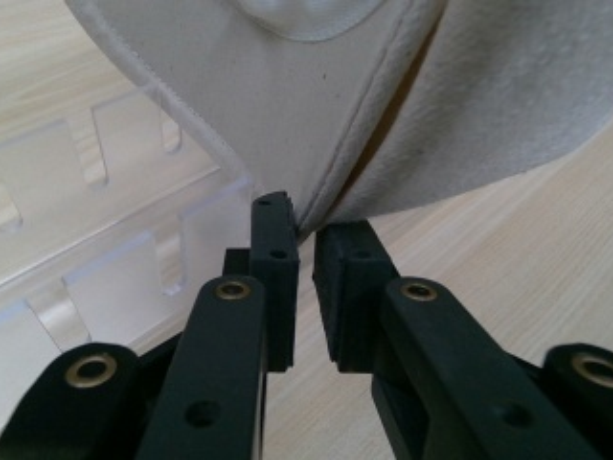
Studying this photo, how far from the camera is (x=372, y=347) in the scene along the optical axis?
0.288 ft

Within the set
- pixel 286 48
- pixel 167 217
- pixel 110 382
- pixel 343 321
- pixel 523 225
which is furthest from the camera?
pixel 523 225

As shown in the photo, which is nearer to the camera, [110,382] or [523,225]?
[110,382]

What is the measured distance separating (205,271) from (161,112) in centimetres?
7.4

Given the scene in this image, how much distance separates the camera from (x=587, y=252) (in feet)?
0.775

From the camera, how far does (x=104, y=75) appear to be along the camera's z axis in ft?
0.860

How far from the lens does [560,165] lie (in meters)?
0.274

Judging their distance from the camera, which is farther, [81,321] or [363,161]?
[81,321]

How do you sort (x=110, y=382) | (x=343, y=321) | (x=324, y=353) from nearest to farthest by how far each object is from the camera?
1. (x=110, y=382)
2. (x=343, y=321)
3. (x=324, y=353)

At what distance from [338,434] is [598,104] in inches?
5.42

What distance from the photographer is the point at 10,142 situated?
13.8cm

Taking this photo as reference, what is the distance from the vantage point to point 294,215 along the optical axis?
110 millimetres

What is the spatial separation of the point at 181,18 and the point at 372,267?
5.01 inches

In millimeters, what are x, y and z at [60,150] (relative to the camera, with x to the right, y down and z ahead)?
(-95, -31, 153)

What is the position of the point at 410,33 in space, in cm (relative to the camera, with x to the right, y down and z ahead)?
(1.8, -3.5, 7.4)

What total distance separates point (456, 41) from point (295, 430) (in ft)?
0.478

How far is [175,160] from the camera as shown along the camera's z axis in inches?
8.01

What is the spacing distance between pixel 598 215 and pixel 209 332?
265 millimetres

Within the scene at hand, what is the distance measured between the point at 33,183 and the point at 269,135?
9.9cm

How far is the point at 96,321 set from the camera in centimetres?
12.6

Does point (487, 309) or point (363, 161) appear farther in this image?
point (487, 309)

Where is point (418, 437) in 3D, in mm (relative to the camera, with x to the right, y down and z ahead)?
(19, 35, 71)

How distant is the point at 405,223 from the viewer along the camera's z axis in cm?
23.0
